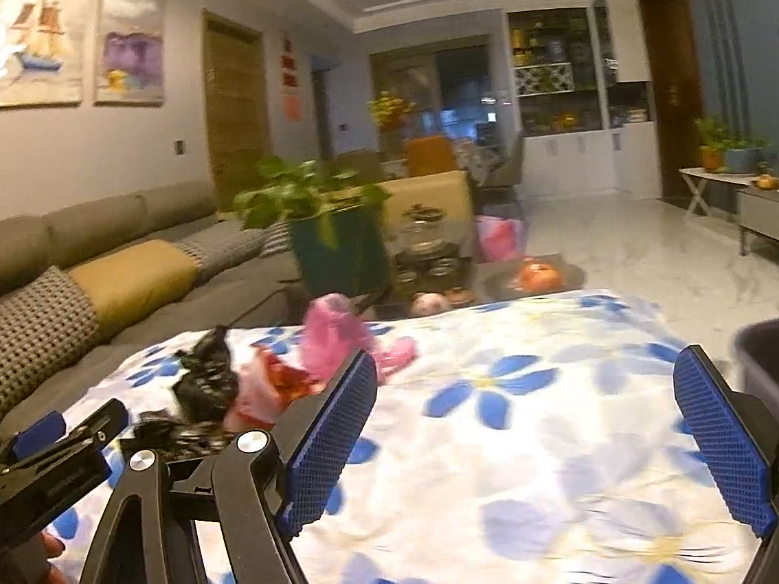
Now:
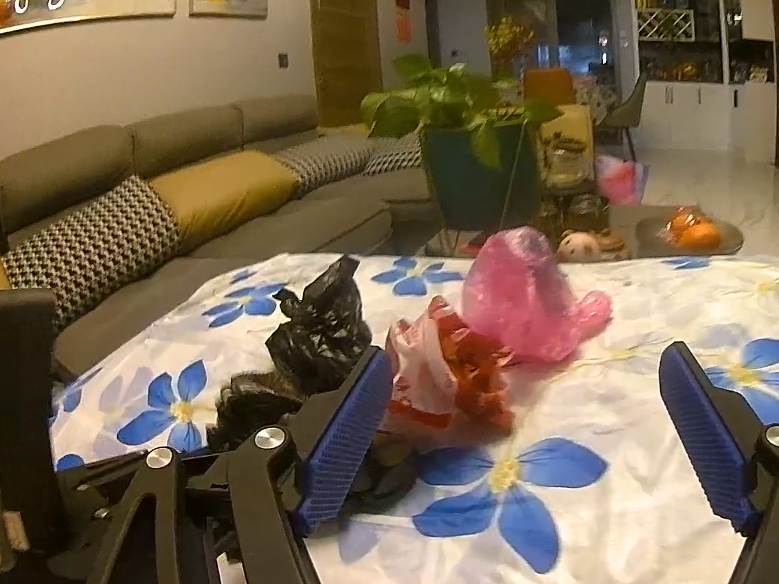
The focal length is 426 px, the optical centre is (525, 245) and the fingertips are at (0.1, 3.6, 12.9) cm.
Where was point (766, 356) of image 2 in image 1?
[508, 368]
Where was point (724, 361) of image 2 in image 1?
[472, 374]
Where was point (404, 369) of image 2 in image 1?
[245, 390]
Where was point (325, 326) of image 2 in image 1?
[206, 373]
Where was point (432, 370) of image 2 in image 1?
[263, 390]
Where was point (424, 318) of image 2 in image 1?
[255, 357]
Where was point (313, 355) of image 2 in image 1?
[197, 392]
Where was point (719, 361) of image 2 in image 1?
[469, 375]
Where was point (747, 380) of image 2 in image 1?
[484, 386]
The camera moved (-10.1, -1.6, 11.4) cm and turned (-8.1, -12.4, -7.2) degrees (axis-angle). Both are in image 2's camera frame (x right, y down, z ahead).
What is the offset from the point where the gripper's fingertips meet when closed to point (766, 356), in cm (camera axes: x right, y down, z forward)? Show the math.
In image 1: (508, 368)
Lens distortion: too large to triangulate
Depth ≈ 23.3 cm
Right of the camera ≈ 15.3 cm
Down from the camera ≈ 7.0 cm
Offset = (right, down, depth) − fingertips = (15.3, 7.0, 23.3) − (0.1, 3.6, 12.9) = (15.2, 3.4, 10.4) cm
Between the fingers? no
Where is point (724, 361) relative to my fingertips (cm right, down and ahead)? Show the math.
In image 1: (472, 374)
Lens distortion: too large to triangulate
Depth ≈ 23.8 cm
Right of the camera ≈ 12.4 cm
Down from the camera ≈ 7.2 cm
Offset = (right, down, depth) − fingertips = (12.4, 7.2, 23.8) − (0.1, 3.6, 12.9) = (12.3, 3.6, 10.9) cm
Between the fingers? no
